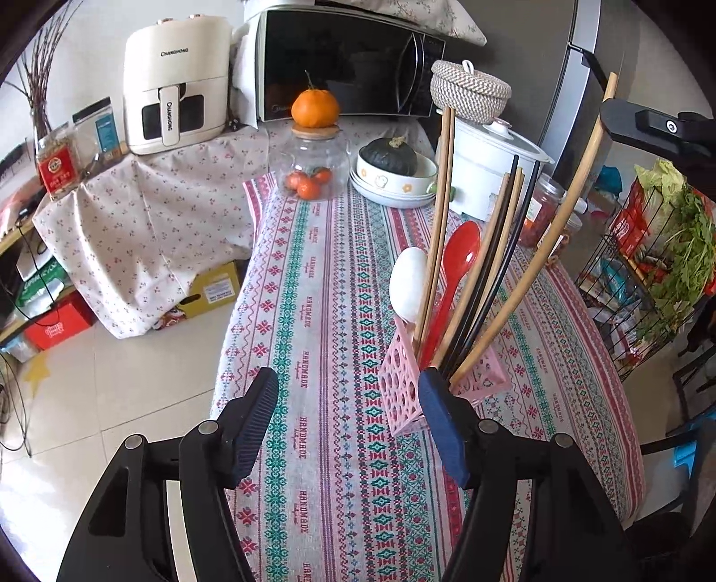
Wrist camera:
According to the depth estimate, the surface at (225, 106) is forty-four centimetres from the camera.
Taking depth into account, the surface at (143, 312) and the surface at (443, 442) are sixty-five centimetres apart.
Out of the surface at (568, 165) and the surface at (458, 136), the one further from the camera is the surface at (568, 165).
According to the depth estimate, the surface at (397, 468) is twenty-two centimetres from the camera.
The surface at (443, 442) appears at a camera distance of eight centimetres.
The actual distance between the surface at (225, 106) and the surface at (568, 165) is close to ninety-four centimetres.
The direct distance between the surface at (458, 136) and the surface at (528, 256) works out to twenty-seven centimetres.
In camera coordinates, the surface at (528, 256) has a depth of forty-six centimetres.
